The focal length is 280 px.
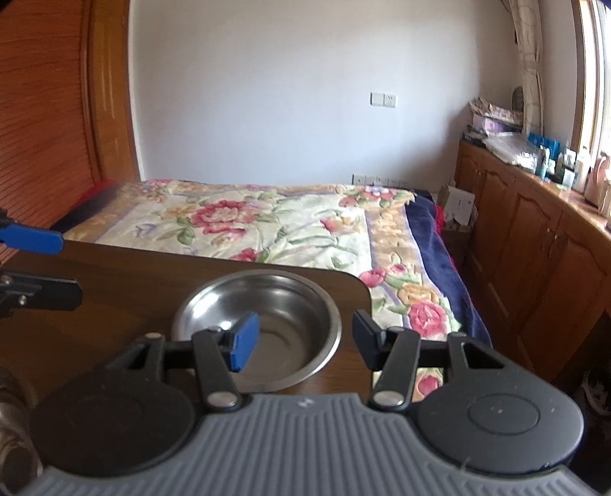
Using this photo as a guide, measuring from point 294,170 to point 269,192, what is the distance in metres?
0.775

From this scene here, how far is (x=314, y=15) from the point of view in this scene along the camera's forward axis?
53.43 inches

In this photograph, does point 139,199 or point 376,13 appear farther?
point 376,13

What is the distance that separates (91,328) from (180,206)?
0.990m

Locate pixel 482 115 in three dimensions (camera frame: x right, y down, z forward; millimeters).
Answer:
(1071, -843, 1353)

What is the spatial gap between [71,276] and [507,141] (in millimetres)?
1841

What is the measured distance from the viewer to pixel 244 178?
2.035 metres

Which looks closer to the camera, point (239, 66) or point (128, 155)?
point (239, 66)

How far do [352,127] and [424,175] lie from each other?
24.00 inches

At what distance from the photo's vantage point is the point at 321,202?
1152 millimetres

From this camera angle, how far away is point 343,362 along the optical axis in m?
0.219

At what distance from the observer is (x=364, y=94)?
63.87 inches

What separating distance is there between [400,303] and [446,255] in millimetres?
382

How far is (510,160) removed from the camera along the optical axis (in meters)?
1.072

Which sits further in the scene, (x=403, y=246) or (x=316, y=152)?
(x=316, y=152)

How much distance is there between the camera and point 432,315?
0.619 m

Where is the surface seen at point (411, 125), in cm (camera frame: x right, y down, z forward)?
(68.8, -85.4, 168.3)

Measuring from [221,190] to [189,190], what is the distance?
0.168m

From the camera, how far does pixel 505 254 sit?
1.146 m

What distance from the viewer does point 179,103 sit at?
1759 mm

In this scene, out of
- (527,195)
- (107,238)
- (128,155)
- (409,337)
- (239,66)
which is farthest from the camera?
(128,155)

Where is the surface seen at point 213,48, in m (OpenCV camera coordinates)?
(-0.674, -1.436, 1.521)

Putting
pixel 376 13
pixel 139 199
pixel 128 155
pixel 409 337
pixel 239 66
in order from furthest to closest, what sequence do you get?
pixel 128 155
pixel 239 66
pixel 376 13
pixel 139 199
pixel 409 337
